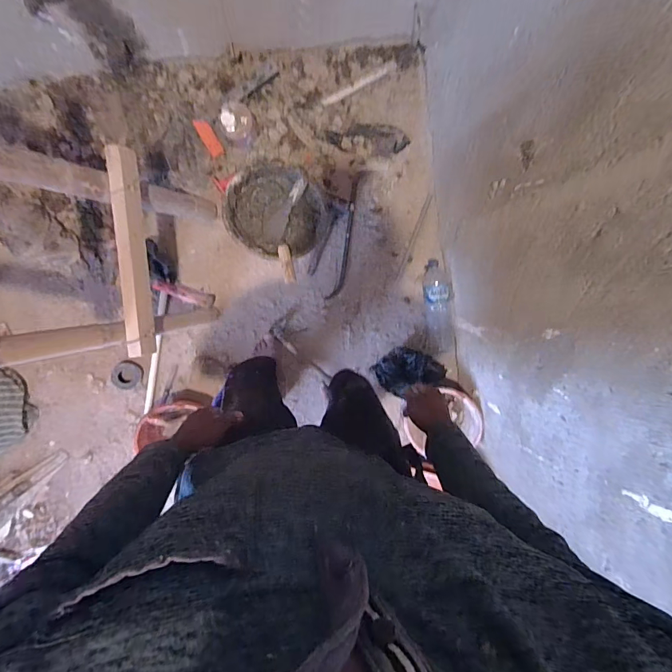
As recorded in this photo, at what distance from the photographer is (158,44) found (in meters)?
1.15

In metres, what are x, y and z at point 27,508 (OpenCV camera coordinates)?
(-1.038, 0.580, 1.365)

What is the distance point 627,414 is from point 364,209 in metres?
0.98

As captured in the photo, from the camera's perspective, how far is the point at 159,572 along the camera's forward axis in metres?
0.21

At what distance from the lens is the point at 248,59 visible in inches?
49.98

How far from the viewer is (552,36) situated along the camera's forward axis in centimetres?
74.5

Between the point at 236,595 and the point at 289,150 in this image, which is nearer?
the point at 236,595

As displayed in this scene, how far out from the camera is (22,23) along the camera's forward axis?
0.99m

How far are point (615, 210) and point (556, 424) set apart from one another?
0.49m

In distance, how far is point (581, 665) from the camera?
18.9 cm

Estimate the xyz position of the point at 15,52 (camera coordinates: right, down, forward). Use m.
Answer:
(-0.873, -0.773, 1.107)

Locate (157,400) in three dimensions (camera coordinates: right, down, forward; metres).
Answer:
(-0.606, 0.221, 1.382)

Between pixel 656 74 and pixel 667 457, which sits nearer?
pixel 656 74

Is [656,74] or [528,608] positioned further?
[656,74]

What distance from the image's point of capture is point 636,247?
2.119 ft

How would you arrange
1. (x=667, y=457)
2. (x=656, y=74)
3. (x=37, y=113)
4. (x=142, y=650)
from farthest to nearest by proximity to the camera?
(x=37, y=113), (x=667, y=457), (x=656, y=74), (x=142, y=650)

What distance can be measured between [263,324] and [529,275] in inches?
32.84

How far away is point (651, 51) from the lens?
56.7 cm

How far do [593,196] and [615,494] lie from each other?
562mm

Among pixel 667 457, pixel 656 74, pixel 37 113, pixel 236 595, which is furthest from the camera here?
pixel 37 113

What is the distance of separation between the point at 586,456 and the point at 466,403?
555 mm

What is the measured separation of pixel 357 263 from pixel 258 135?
517 millimetres

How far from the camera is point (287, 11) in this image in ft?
3.59
